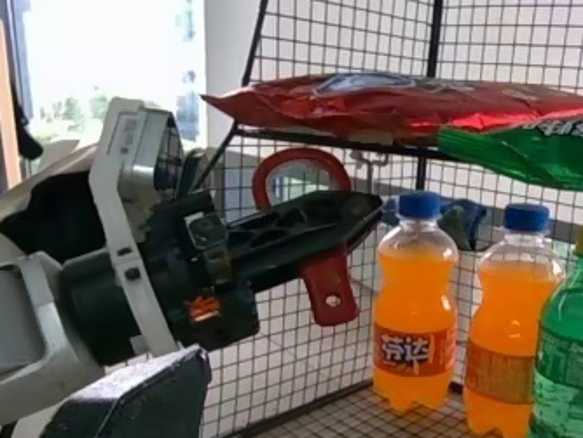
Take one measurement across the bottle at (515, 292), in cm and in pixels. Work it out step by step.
True size ≈ 15.5 cm
Endpoints: (483, 433), (535, 206)
Size in the image = sqrt((535 - 483)^2 + (433 - 206)^2) = 233 px
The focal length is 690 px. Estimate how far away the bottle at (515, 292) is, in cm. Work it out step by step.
Depth = focal length * true size / size in the image = 690 * 15.5 / 233 = 45.9 cm
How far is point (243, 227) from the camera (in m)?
0.306
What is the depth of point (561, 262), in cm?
45.3
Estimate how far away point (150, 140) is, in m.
0.301
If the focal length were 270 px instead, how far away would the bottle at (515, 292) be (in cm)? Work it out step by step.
Depth = focal length * true size / size in the image = 270 * 15.5 / 233 = 18.0 cm
